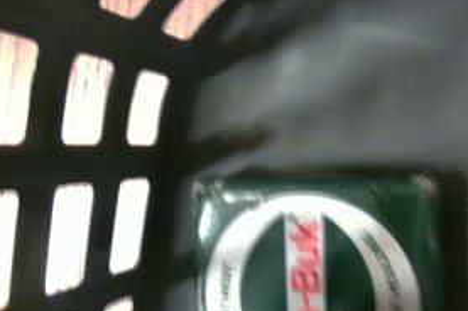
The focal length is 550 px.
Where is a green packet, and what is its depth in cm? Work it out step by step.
Position in the image: (321, 274)
Opposite edges: (198, 301), (439, 298)
Size in the image = sqrt((439 - 198)^2 + (301 - 298)^2) = 241 px
Physical size ≈ 6.2 cm
Depth = focal length * physical size / size in the image = 550 * 6.2 / 241 = 14.1 cm
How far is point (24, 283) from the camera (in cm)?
11.9
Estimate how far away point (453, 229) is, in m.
0.15
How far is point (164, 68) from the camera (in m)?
0.14
